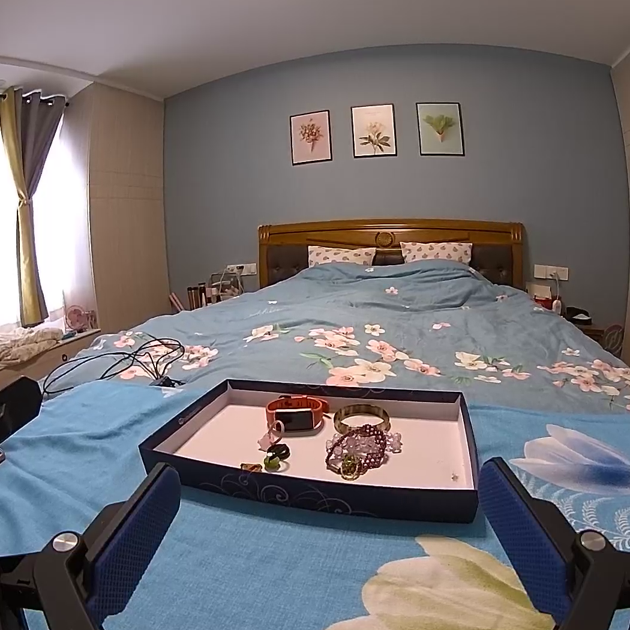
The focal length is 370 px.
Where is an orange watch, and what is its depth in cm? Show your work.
Location: (300, 412)
Opposite edges: (266, 414), (324, 414)
Size in pixels = 324 - 266 = 58 px
Real size ≈ 6.3 cm
Depth = focal length · real size / size in pixels = 370 · 6.3 / 58 = 40.2 cm
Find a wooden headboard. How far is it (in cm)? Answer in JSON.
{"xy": [497, 241], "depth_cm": 203.4}
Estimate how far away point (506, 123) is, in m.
1.826
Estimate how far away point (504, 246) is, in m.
2.018
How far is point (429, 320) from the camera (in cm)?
129.6
